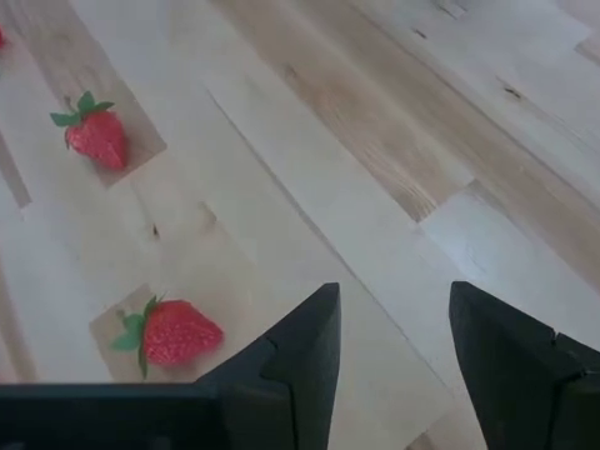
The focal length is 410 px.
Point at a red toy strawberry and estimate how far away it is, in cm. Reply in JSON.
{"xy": [94, 135], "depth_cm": 24.6}
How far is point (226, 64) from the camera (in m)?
0.286
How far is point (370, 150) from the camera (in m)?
0.246
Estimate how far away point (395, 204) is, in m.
0.231
